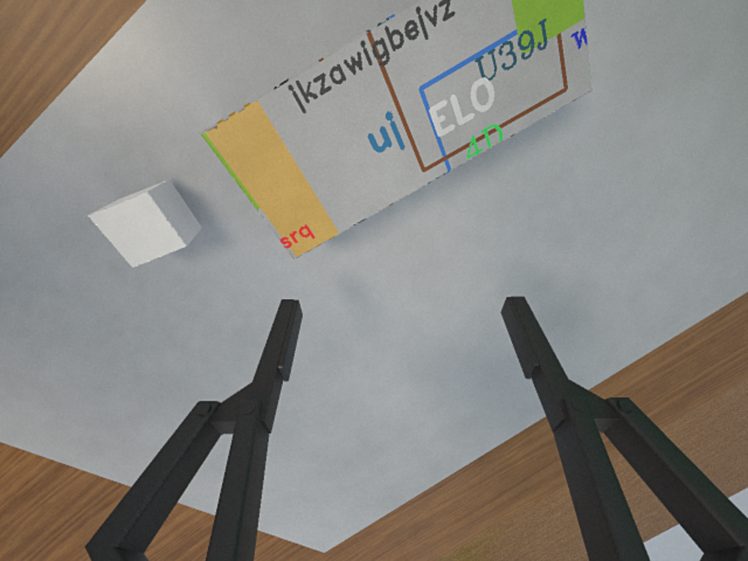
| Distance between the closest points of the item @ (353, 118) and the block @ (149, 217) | 0.039 m |
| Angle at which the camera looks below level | 59 degrees |
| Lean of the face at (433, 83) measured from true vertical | 90 degrees |
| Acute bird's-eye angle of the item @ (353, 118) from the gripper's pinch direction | 26 degrees |
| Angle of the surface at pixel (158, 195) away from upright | 1 degree |
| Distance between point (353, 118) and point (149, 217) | 0.102 m |
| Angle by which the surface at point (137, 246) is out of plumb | 90 degrees |
